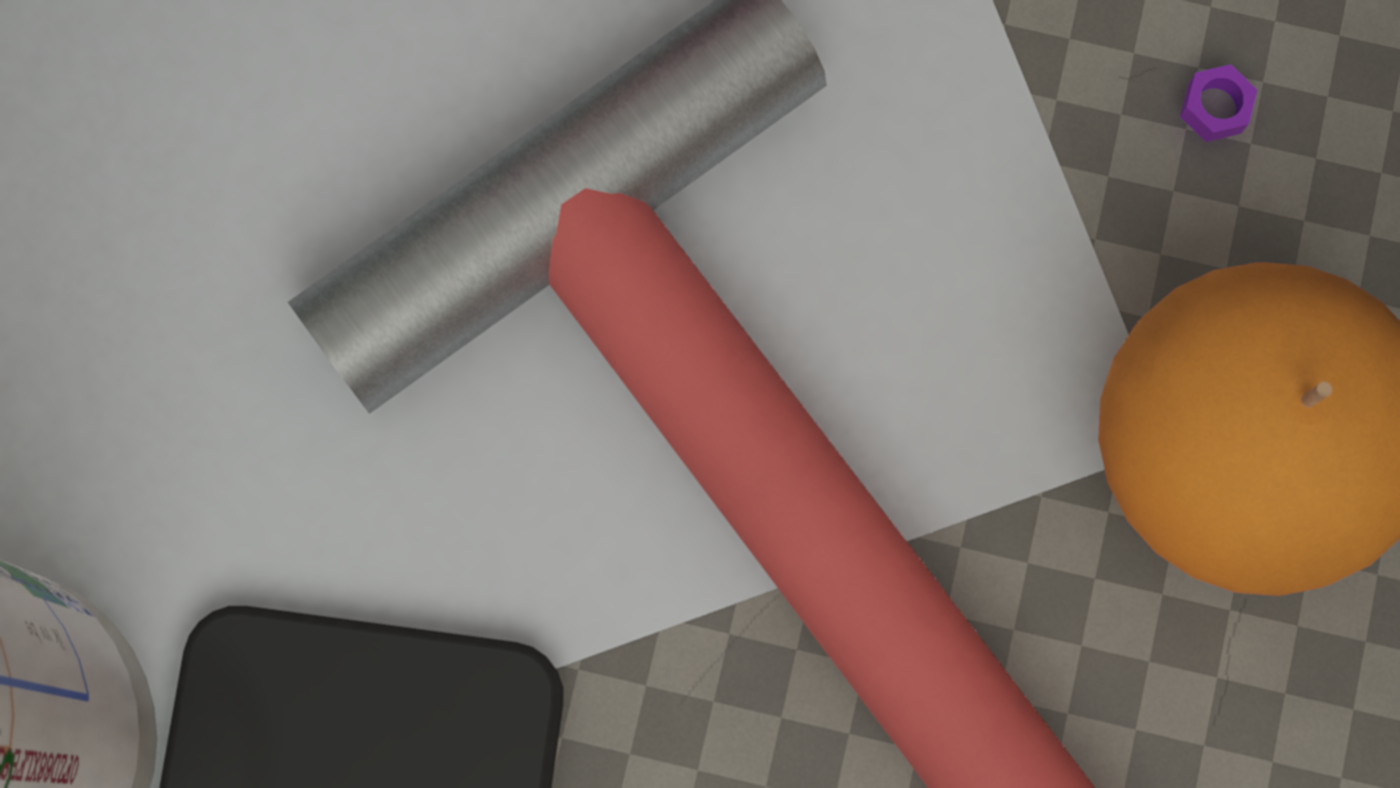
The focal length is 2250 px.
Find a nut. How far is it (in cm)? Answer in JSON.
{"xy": [1228, 85], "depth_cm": 45.4}
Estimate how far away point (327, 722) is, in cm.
42.4
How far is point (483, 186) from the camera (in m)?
0.427
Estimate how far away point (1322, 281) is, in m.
0.402
